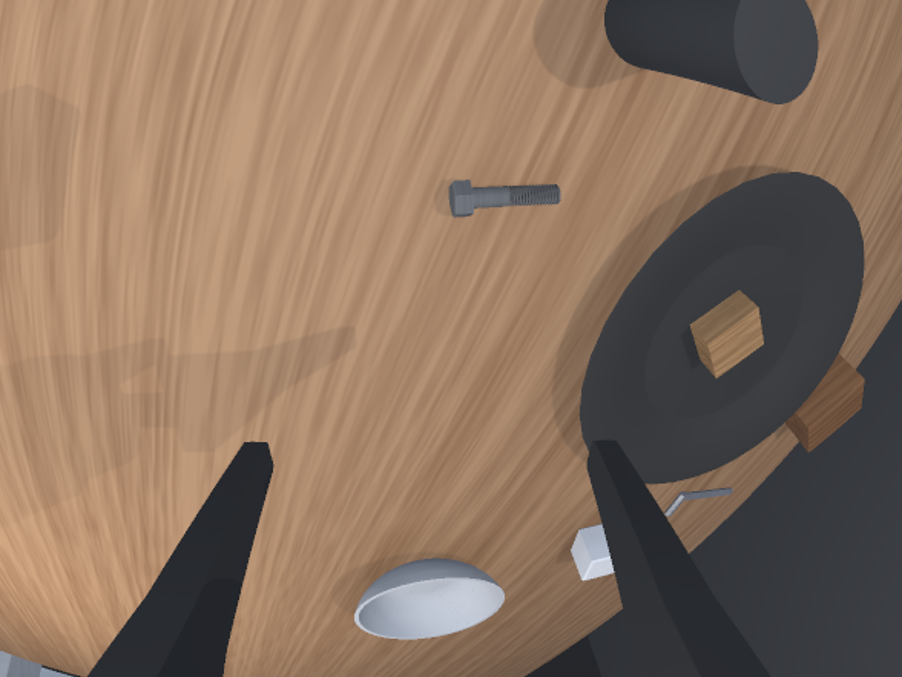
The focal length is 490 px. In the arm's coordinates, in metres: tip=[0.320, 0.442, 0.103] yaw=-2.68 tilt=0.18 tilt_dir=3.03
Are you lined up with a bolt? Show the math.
Bolt: pixel (499, 197)
Going straight down, the gripper lands at: (388, 256)
Error right in the image ≈ 0.040 m
Error up in the image ≈ 0.026 m
Image right, in the arm's axes = (cos(yaw), sin(yaw)) = (cos(-2.68), sin(-2.68)) = (-0.895, -0.445)
Image up, in the arm's axes = (-sin(yaw), cos(yaw)) = (0.445, -0.895)
Move = error right × image right + error up × image up = 0.040 × (-0.895, -0.445) + 0.026 × (0.445, -0.895) = (-0.024, -0.041) m
New position = tip + move = (0.320, 0.442) + (-0.024, -0.041) = (0.296, 0.401) m
Length of the move = √((-0.024)² + (-0.041)²) = 0.048 m
Lined up (within 0.02 m)? 0.048 ≥ 0.02, so no
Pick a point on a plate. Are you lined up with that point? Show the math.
Plate: pixel (701, 266)
Going straight down, the gripper lands at: (388, 256)
Error right in the image ≈ 0.146 m
Error up in the image ≈ -0.009 m
Image right, in the arm's axes = (cos(yaw), sin(yaw)) = (cos(-2.68), sin(-2.68)) = (-0.895, -0.445)
Image up, in the arm's axes = (-sin(yaw), cos(yaw)) = (0.445, -0.895)
Move = error right × image right + error up × image up = 0.146 × (-0.895, -0.445) + (-0.009) × (0.445, -0.895) = (-0.135, -0.057) m
New position = tip + move = (0.320, 0.442) + (-0.135, -0.057) = (0.185, 0.385) m
Length of the move = √((-0.135)² + (-0.057)²) = 0.147 m
Lined up (within 0.02 m)? 0.147 ≥ 0.02, so no
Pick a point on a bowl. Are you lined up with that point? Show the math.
Bowl: pixel (428, 599)
Going straight down, the gripper lands at: (388, 256)
Error right in the image ≈ 0.014 m
Error up in the image ≈ -0.287 m
Image right, in the arm's axes = (cos(yaw), sin(yaw)) = (cos(-2.68), sin(-2.68)) = (-0.895, -0.445)
Image up, in the arm's axes = (-sin(yaw), cos(yaw)) = (0.445, -0.895)
Move = error right × image right + error up × image up = 0.014 × (-0.895, -0.445) + (-0.287) × (0.445, -0.895) = (-0.140, 0.251) m
New position = tip + move = (0.320, 0.442) + (-0.140, 0.251) = (0.180, 0.693) m
Length of the move = √((-0.140)² + 0.251²) = 0.287 m
Lined up (within 0.02 m)? 0.287 ≥ 0.02, so no
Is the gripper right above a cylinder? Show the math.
Cylinder: pixel (718, 34)
Going straight down, the gripper lands at: (388, 256)
Error right in the image ≈ 0.082 m
Error up in the image ≈ 0.092 m
Image right, in the arm's axes = (cos(yaw), sin(yaw)) = (cos(-2.68), sin(-2.68)) = (-0.895, -0.445)
Image up, in the arm's axes = (-sin(yaw), cos(yaw)) = (0.445, -0.895)
Move = error right × image right + error up × image up = 0.082 × (-0.895, -0.445) + 0.092 × (0.445, -0.895) = (-0.032, -0.119) m
New position = tip + move = (0.320, 0.442) + (-0.032, -0.119) = (0.288, 0.323) m
Length of the move = √((-0.032)² + (-0.119)²) = 0.123 m
Lined up (within 0.02 m)? 0.123 ≥ 0.02, so no
